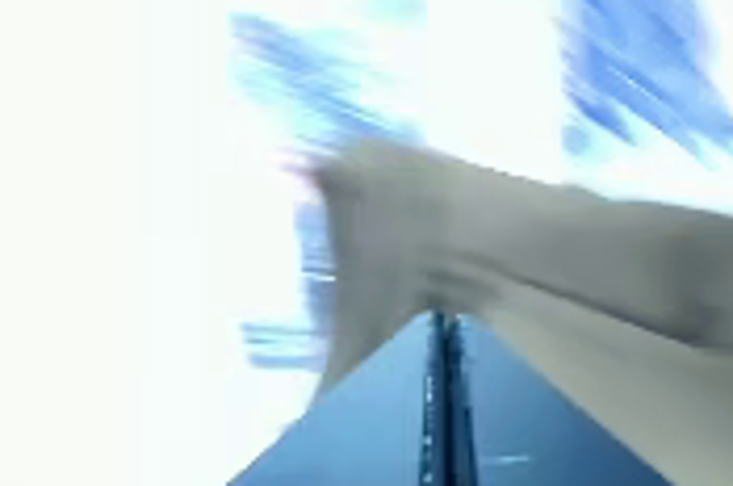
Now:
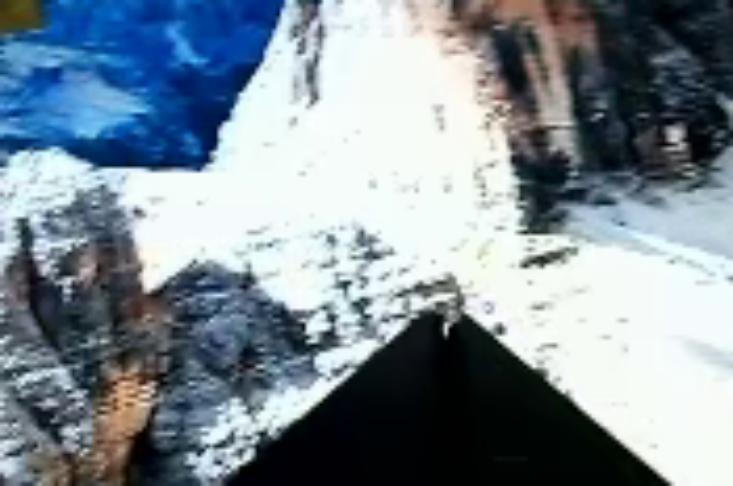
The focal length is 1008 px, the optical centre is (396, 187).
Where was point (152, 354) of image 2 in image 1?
out of view
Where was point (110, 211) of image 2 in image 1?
out of view
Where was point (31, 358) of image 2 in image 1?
out of view
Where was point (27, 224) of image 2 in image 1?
out of view
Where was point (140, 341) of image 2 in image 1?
out of view
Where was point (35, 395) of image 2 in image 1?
out of view
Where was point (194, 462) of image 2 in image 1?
out of view
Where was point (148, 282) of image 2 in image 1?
out of view
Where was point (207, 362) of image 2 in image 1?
out of view
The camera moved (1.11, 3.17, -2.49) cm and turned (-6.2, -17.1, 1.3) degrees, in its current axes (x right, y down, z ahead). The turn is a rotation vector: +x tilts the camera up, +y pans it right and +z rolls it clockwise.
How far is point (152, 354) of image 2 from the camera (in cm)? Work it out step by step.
Match in image 1: out of view, so can't triangulate
Estimated depth ≈ 46.2 cm
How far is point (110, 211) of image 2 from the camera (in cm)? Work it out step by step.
Match in image 1: out of view, so can't triangulate
Estimated depth ≈ 47.0 cm
